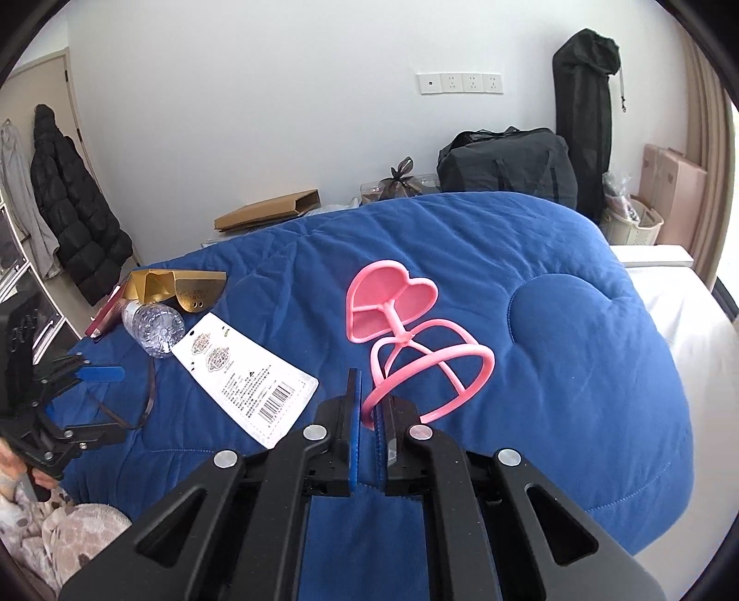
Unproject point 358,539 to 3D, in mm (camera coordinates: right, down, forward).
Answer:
(-3, 144, 137)

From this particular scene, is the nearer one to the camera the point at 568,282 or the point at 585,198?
the point at 568,282

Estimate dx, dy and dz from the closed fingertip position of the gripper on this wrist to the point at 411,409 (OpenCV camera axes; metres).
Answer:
(0.015, -0.004, -0.040)

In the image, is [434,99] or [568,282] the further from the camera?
[434,99]

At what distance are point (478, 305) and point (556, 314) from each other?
0.07 meters

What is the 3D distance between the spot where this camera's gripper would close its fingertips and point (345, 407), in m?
0.04

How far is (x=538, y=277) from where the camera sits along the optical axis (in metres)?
0.24

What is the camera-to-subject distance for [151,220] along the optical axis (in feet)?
4.21

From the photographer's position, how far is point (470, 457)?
7.1 centimetres

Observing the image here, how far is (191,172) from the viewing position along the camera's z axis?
3.601 ft

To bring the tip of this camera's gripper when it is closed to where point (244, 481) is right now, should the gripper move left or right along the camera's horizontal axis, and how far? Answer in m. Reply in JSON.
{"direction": "left", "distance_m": 0.032}

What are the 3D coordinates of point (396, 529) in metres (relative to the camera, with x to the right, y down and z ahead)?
(0.021, 0.136, 0.137)

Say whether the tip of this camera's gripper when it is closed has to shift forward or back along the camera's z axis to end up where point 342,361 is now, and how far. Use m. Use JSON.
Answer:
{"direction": "forward", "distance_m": 0.094}

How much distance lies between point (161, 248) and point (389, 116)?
151.3 centimetres

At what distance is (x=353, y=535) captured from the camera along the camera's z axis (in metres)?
0.14

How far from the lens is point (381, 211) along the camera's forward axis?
35.3 centimetres

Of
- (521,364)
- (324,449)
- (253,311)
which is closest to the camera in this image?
(324,449)

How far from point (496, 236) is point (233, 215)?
1009 mm

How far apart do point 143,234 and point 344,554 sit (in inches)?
76.84

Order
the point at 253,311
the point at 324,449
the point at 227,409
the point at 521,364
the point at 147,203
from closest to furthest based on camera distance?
the point at 324,449 → the point at 521,364 → the point at 227,409 → the point at 253,311 → the point at 147,203

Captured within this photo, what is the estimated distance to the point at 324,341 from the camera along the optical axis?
0.787 feet

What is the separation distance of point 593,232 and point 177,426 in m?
0.55

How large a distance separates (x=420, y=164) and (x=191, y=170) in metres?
1.09

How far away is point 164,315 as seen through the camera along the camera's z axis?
26.5cm

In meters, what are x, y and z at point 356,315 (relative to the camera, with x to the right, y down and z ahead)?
(-0.004, 0.002, 0.144)

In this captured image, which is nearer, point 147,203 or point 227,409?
point 227,409

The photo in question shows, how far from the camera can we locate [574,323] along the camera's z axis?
19.7 cm
